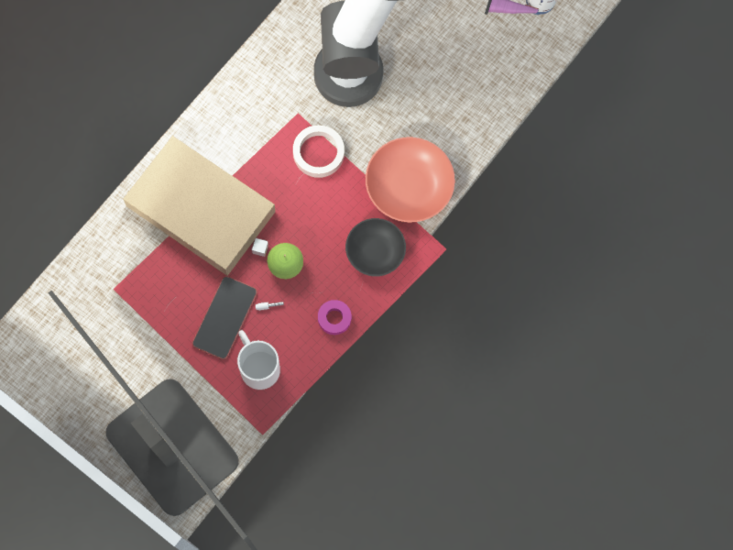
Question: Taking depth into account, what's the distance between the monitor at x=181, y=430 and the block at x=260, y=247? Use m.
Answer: 0.4 m

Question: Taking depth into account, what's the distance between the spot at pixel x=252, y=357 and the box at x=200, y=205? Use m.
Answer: 0.3 m

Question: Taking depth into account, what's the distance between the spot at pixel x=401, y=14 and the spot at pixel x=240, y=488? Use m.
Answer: 1.2 m

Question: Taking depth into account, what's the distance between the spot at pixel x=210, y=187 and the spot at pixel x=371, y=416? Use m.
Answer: 0.8 m

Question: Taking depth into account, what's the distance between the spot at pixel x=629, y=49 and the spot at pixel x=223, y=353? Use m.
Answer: 1.5 m

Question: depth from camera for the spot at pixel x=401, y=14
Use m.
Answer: 2.9 m

